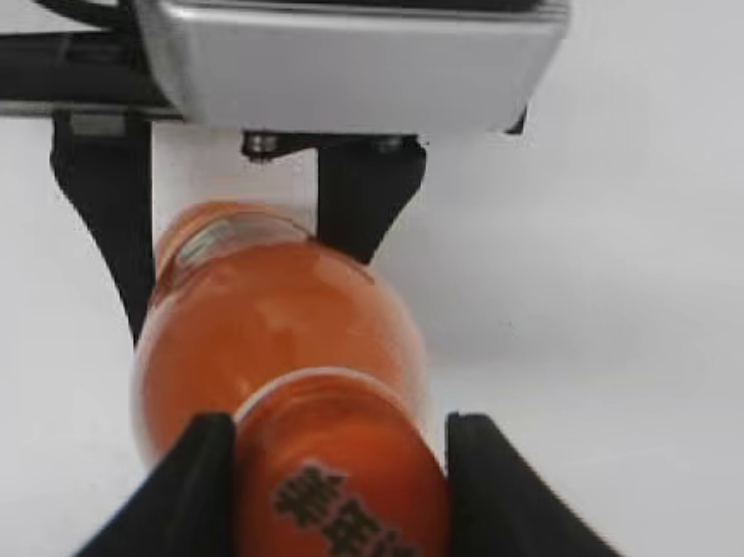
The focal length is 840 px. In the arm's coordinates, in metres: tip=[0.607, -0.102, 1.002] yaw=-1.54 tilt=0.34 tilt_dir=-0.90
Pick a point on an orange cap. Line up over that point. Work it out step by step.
Orange cap: pixel (344, 521)
Going straight down, the gripper lands at: (342, 484)
Gap right in the image ≈ -0.004 m
Gap up in the image ≈ 0.003 m
Image right, in the arm's axes = (cos(yaw), sin(yaw)) = (cos(-1.54), sin(-1.54)) = (0.031, -1.000)
Image up, in the arm's axes = (-sin(yaw), cos(yaw)) = (1.000, 0.031)
Move = gap right × image right + gap up × image up = -0.004 × (0.031, -1.000) + 0.003 × (1.000, 0.031) = (0.003, 0.004) m
Target = tip + move = (0.607, -0.102) + (0.003, 0.004) = (0.610, -0.098) m
Distance to move = √(0.003² + 0.004²) = 0.005 m
Lined up before moving (within 0.02 m)? 0.005 < 0.02, so yes
